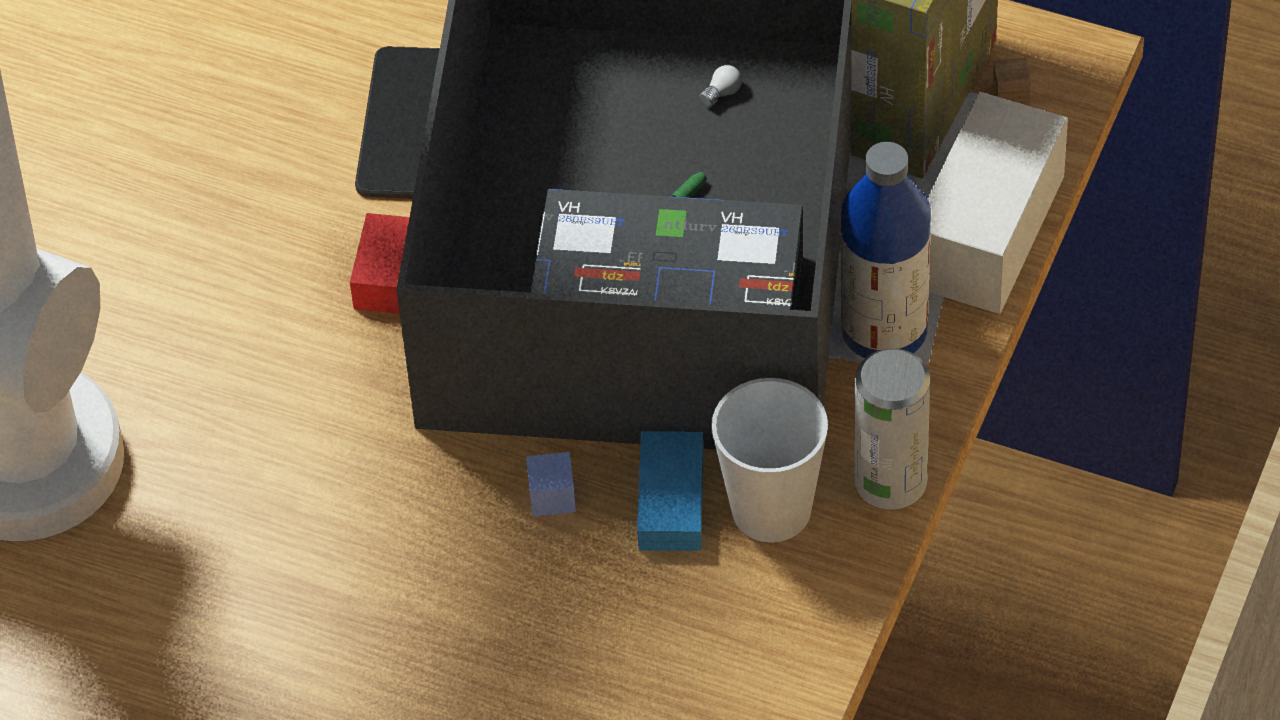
Q1. the depth at the block at (378, 263)?
A1. Estimated at 328 cm.

Q2. Along the viewing direction, how far away is the cup at (770, 455)?
A2. 317 cm or so.

Q3. I'd like the distance from the camera to the box at (993, 199).
A3. Approximately 324 cm.

Q4. Tell me how far into the scene the spot at pixel (606, 26) sits, measured from the camera.
A4. 344 cm or so.

